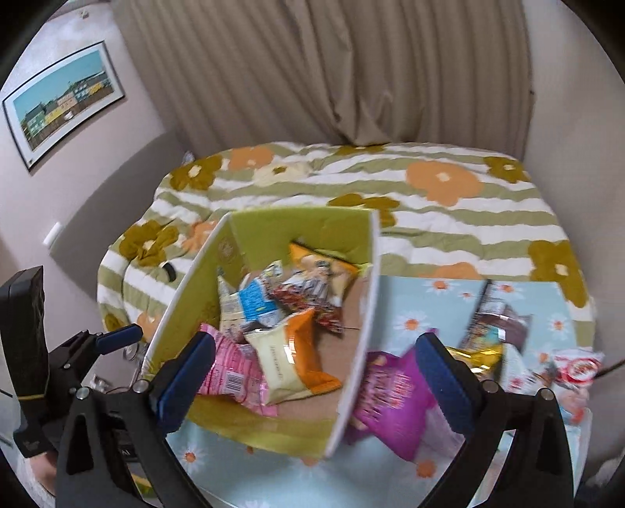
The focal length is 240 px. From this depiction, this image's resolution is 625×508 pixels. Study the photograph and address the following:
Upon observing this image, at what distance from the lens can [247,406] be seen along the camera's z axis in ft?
0.92

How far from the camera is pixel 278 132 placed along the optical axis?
1.26 meters

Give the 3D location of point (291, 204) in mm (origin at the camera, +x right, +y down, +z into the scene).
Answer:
(-84, -242, 901)

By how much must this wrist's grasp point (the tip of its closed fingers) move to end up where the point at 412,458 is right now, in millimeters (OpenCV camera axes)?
(93, 146, 30)

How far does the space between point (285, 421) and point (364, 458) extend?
118 millimetres

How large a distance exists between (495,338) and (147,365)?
1.437 feet

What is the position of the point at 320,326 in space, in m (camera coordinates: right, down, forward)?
(0.011, 0.091, 0.358)

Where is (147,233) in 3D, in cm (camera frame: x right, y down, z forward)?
(-74.0, -15.2, 88.3)

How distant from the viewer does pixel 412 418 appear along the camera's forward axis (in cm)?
18.2

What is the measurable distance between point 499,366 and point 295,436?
235 millimetres

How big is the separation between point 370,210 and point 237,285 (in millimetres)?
265

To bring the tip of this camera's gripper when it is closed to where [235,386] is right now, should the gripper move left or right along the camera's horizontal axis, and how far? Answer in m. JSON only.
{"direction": "left", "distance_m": 0.100}

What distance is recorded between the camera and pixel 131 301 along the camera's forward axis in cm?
74.8

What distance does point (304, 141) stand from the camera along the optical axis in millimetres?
1271

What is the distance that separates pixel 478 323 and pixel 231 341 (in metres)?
0.34

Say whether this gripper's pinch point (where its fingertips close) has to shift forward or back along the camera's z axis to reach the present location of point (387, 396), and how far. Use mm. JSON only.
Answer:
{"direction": "forward", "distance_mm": 75}

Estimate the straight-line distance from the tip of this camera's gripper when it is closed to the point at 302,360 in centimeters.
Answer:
16.2

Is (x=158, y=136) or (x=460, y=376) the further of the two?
(x=158, y=136)

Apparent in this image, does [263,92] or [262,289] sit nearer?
[262,289]

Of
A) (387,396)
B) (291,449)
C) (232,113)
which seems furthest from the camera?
(232,113)

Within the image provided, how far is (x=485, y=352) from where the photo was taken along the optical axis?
215 millimetres

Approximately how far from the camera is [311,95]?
1037 millimetres

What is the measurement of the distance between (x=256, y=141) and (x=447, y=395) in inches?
60.44

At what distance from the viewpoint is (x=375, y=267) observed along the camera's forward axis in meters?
0.26

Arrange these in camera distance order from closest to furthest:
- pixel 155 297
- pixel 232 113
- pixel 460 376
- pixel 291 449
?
pixel 460 376
pixel 291 449
pixel 155 297
pixel 232 113

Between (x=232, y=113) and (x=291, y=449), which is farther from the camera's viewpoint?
(x=232, y=113)

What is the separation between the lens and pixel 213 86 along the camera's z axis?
995mm
